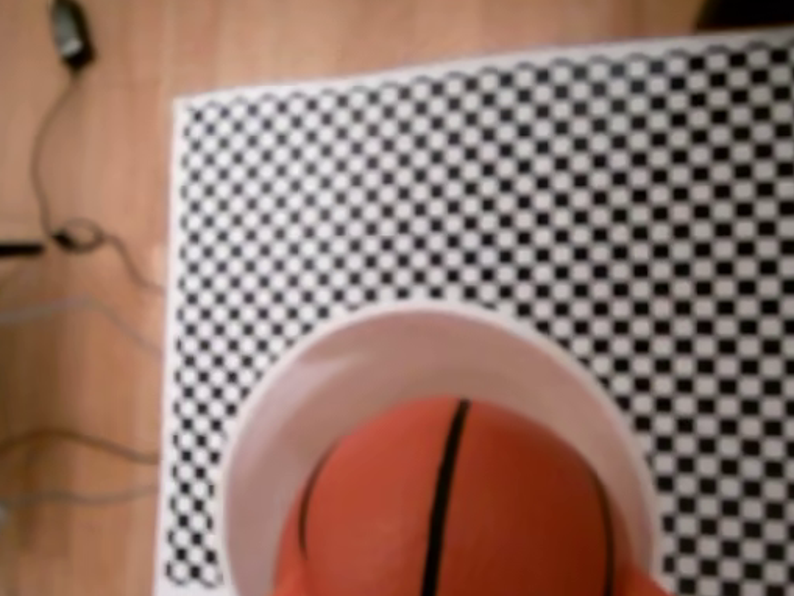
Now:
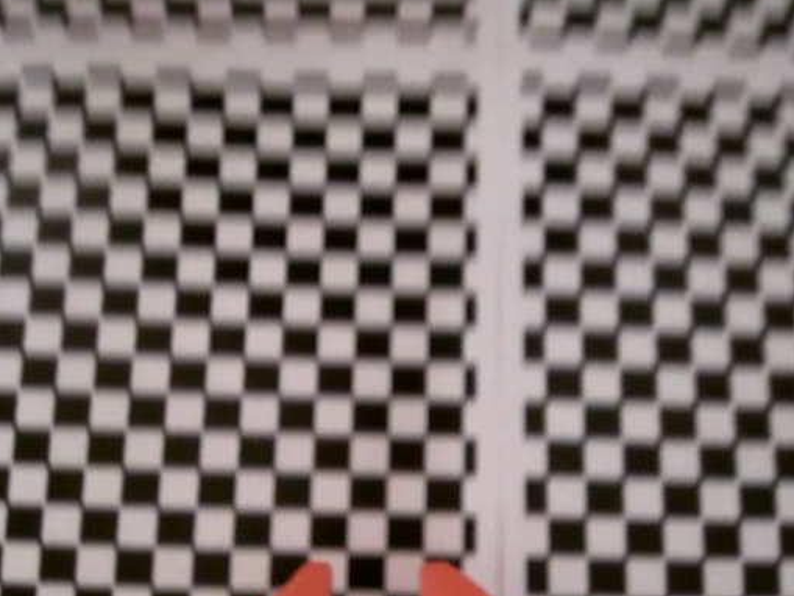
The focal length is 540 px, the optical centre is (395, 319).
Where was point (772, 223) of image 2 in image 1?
out of view
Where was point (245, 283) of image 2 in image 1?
out of view
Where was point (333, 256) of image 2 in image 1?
out of view
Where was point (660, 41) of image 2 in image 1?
out of view
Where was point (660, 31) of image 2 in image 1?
out of view
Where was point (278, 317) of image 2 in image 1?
out of view
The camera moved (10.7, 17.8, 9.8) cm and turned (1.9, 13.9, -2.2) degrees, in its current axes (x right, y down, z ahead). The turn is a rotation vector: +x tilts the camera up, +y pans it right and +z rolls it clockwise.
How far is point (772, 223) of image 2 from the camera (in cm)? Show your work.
In image 1: out of view, so can't triangulate
Depth by eye ≈ 10.8 cm
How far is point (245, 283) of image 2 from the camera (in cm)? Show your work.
In image 1: out of view, so can't triangulate
Depth by eye ≈ 10.6 cm
